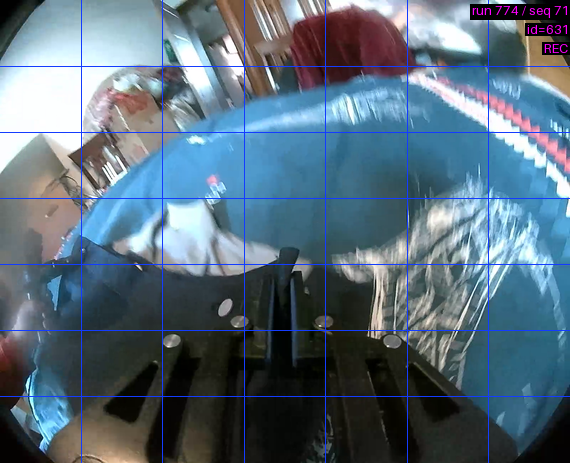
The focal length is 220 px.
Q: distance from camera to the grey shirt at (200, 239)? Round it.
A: 29 cm
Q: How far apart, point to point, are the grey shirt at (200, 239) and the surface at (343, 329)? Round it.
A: 25 cm
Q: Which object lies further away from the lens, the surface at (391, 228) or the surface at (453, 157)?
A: the surface at (453, 157)
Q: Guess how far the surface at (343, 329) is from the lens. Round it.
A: 7 cm
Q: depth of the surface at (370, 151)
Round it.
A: 32 cm
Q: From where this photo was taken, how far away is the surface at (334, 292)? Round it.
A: 18 cm
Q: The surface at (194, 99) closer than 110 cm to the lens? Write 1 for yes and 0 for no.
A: 0
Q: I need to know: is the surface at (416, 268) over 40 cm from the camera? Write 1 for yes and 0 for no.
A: 0
